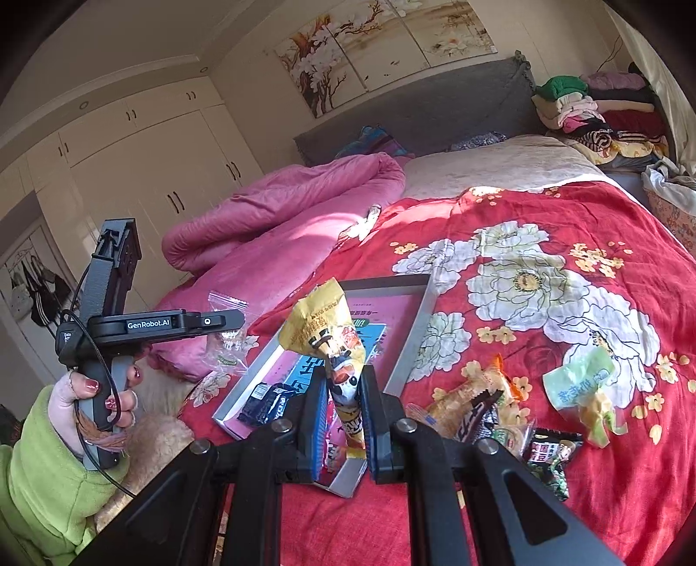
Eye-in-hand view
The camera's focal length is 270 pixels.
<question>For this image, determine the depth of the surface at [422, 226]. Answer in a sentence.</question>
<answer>From the viewpoint of this photo, the surface at [422, 226] is 571 mm away.</answer>
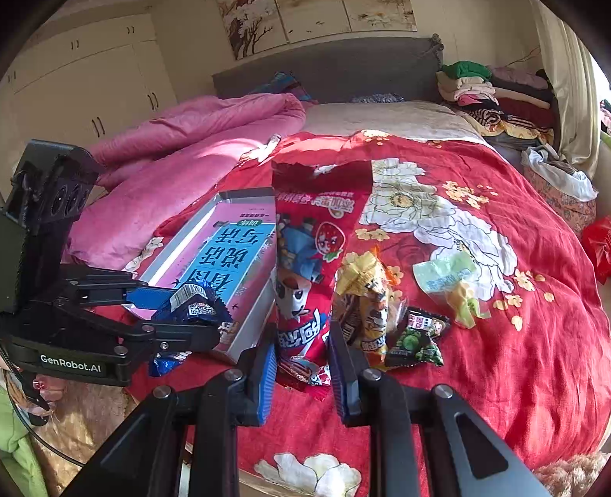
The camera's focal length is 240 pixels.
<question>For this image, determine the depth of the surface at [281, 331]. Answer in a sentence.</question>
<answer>From the viewpoint of this photo, the surface at [281, 331] is 92 mm away.</answer>
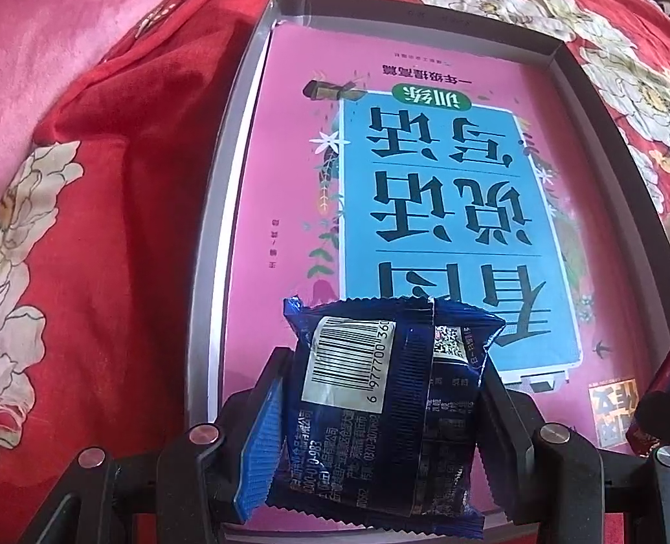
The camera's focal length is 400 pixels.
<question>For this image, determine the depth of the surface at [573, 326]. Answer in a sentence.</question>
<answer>From the viewpoint of this photo, the surface at [573, 326] is 167 mm away.</answer>
